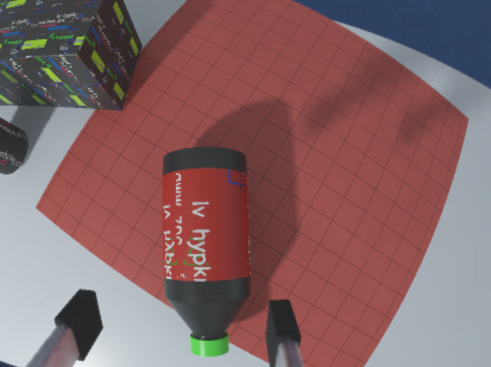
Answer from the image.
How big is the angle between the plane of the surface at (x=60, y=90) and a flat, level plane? Approx. 90 degrees.
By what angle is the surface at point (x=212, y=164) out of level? Approx. 13 degrees.
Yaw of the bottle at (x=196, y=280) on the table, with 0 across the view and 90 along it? Approx. 88 degrees.
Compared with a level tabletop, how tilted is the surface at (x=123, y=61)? Approx. 90 degrees.
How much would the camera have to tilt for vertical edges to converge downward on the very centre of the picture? Approx. 11 degrees.
